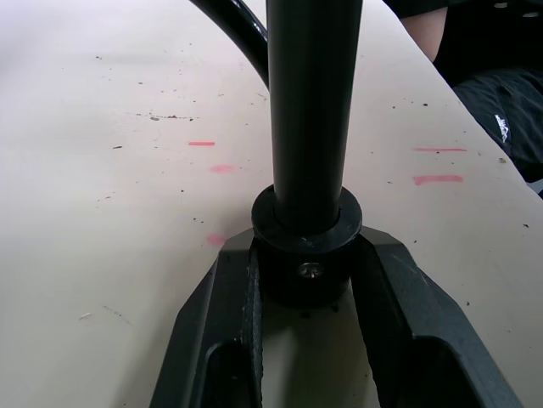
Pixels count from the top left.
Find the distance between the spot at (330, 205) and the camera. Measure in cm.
7.7
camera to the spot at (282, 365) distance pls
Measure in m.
0.086
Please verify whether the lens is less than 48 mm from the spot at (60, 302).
no
